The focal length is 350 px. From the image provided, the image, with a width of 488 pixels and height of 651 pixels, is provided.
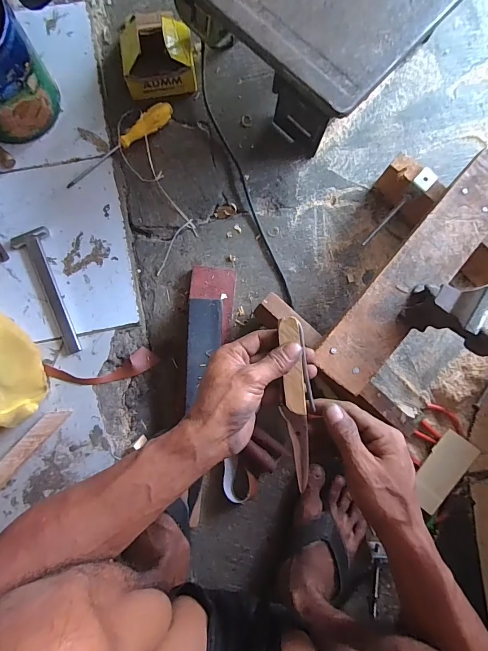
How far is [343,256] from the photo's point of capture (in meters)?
0.61

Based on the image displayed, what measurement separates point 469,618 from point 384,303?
1.074 feet

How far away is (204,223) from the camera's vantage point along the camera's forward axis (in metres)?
0.60

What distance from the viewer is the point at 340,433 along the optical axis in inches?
13.33

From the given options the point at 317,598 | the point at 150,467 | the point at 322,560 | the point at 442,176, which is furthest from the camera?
the point at 442,176

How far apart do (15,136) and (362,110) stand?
594mm

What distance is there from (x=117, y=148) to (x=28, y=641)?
0.64 m

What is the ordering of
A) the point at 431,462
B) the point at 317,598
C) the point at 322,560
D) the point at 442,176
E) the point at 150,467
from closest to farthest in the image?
the point at 150,467 < the point at 317,598 < the point at 322,560 < the point at 431,462 < the point at 442,176

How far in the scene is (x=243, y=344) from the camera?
1.197ft

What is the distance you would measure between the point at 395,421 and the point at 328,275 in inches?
9.85

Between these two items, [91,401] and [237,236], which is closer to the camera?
[91,401]

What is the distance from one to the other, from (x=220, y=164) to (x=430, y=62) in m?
0.42

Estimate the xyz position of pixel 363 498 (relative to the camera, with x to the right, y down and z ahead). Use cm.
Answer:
(10.6, 15.5, 32.1)

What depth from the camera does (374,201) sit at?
24.32 inches

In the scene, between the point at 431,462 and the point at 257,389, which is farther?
the point at 431,462

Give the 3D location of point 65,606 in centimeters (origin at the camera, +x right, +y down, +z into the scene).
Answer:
(-9.3, 14.6, 17.9)

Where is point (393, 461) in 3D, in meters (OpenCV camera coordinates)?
(0.134, 0.123, 0.327)

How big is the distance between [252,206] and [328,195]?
0.13 meters

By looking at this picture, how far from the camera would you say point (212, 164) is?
0.61 metres

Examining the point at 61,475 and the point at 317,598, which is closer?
the point at 317,598

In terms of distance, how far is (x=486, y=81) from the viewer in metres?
0.65

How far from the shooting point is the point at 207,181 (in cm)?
61.0

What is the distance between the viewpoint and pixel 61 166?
22.92 inches
